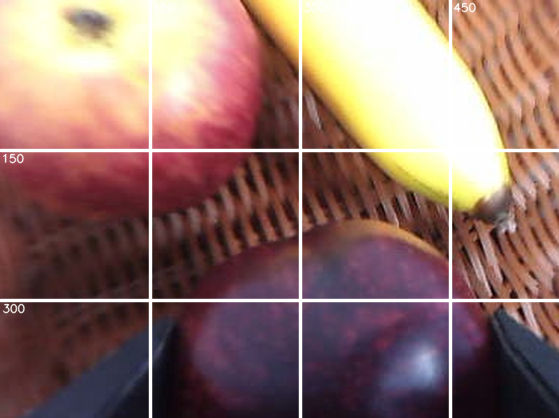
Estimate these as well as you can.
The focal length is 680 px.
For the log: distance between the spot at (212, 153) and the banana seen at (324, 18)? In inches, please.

about 2.0 inches

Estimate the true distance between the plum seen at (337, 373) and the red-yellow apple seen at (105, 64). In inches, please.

about 3.3 inches

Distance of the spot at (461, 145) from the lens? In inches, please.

about 6.6 inches

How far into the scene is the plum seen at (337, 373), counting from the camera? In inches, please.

about 3.9 inches

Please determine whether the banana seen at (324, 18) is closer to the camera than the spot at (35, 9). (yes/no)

no

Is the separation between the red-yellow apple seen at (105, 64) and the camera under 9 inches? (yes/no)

yes

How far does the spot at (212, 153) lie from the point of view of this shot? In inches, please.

about 6.3 inches

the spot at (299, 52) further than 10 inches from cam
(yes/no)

no

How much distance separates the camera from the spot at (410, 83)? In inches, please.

about 6.8 inches

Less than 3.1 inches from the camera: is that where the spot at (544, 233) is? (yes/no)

no

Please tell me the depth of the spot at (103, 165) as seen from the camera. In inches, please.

about 5.9 inches

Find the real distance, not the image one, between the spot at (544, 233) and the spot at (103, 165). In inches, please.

about 4.6 inches

